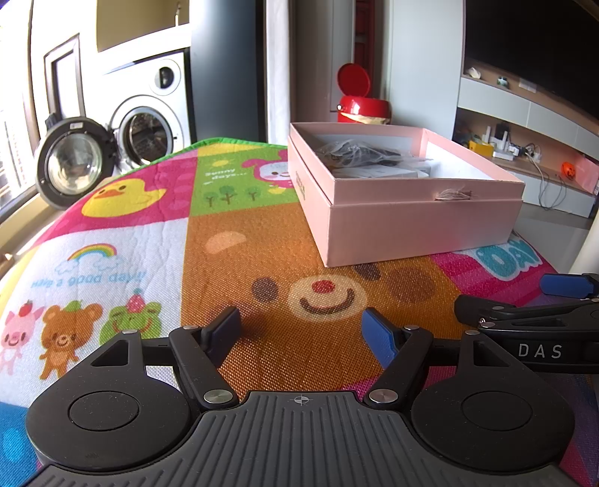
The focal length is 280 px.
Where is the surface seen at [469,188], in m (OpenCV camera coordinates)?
(0.132, -0.046, 0.188)

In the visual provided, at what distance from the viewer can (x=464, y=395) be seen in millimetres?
55

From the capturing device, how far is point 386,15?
1.169m

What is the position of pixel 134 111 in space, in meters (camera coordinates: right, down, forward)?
(-0.855, -0.696, 1.130)

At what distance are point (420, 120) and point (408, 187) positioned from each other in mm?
1596

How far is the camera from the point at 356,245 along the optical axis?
0.198 metres

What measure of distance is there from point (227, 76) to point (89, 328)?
121.3 cm

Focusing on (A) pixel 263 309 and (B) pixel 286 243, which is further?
(B) pixel 286 243

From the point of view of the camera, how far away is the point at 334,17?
1.032m

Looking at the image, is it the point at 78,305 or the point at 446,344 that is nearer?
the point at 446,344

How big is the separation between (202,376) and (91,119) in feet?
5.315

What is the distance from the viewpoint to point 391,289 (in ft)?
0.616

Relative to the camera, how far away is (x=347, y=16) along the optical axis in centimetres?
105.8

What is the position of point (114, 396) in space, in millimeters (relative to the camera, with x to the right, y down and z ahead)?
(-48, 38, 53)

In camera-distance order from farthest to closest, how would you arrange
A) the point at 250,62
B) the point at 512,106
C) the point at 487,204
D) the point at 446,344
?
the point at 512,106 → the point at 250,62 → the point at 487,204 → the point at 446,344

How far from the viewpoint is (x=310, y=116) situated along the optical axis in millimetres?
1340

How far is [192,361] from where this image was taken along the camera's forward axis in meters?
0.076

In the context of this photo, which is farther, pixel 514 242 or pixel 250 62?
pixel 250 62

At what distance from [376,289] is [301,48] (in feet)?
4.534

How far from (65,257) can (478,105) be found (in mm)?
1973

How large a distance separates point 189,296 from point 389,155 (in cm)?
27.4

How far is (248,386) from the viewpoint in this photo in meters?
0.129

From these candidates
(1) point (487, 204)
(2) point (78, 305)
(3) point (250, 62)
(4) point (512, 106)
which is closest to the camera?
(2) point (78, 305)
